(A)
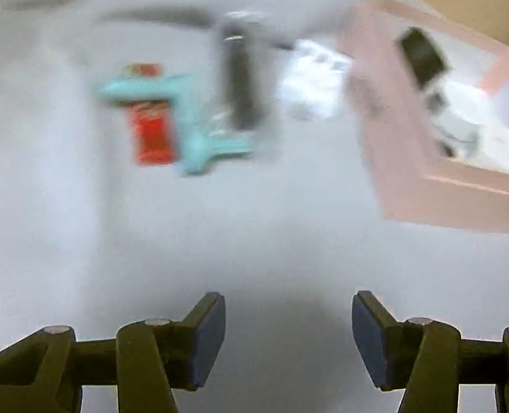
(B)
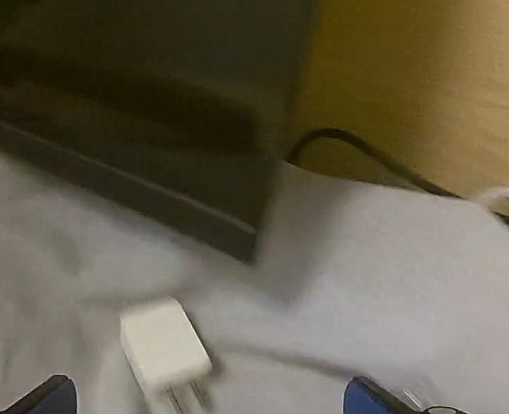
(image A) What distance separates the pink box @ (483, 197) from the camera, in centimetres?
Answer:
28.3 cm
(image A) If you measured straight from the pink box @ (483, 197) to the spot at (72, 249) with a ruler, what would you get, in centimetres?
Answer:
25.5 cm
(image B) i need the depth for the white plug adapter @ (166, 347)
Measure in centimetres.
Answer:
23.9 cm
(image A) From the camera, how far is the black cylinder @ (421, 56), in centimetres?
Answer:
34.2 cm
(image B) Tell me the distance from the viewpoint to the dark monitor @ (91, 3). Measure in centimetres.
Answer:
20.8 cm
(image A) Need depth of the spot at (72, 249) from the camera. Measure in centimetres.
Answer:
21.6 cm
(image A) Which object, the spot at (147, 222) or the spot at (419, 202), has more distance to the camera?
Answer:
the spot at (419, 202)
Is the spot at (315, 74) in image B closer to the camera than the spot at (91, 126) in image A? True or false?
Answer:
false
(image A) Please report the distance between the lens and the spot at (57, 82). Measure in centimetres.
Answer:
27.0 cm
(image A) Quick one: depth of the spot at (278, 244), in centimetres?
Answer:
26.5 cm
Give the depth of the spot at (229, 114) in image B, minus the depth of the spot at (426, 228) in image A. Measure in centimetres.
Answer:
-11.1 cm
